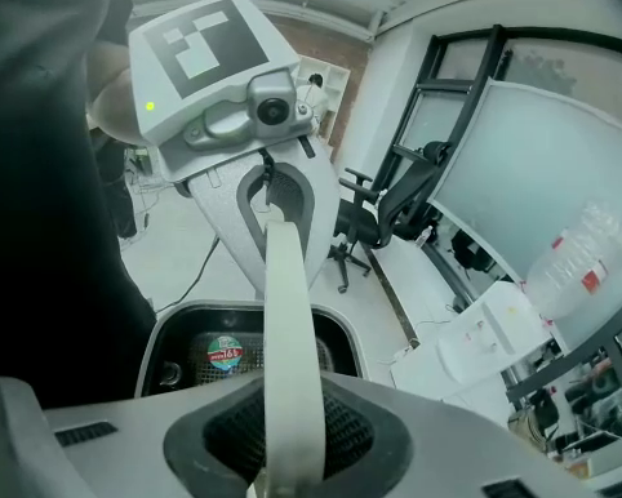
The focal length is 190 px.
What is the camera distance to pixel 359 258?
1.93 meters

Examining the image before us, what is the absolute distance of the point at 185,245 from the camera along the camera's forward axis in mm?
1345

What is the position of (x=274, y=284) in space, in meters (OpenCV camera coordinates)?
(-0.020, 0.020, 0.105)

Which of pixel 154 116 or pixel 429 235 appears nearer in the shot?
pixel 154 116

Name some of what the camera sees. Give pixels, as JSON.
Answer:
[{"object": "round red-and-green label", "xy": [226, 354]}]

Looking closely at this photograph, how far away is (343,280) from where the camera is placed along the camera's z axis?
1.50 m

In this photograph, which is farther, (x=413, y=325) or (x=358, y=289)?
(x=358, y=289)

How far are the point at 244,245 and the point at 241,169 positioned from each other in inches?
1.86

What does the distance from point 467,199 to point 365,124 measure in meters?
1.64

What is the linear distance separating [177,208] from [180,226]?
0.32 metres

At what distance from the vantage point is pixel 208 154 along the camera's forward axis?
10.3 centimetres

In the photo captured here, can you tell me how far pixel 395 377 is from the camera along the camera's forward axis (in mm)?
997

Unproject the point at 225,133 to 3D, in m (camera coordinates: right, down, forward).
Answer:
(-0.047, -0.068, 0.098)

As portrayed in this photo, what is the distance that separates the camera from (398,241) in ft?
5.46

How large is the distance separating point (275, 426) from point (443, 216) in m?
2.13

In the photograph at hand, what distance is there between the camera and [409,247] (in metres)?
1.66

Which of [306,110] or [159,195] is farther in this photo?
[159,195]

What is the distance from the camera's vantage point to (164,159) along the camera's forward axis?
96 mm
